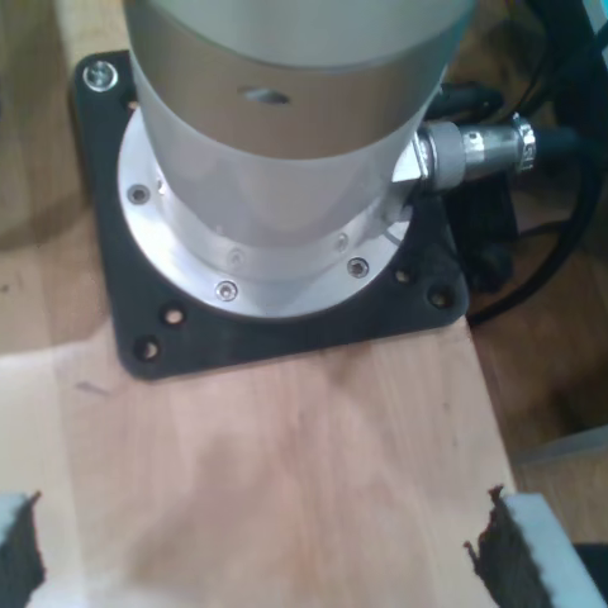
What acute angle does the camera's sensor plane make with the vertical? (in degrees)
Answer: 74
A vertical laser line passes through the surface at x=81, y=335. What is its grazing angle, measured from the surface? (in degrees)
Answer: 90
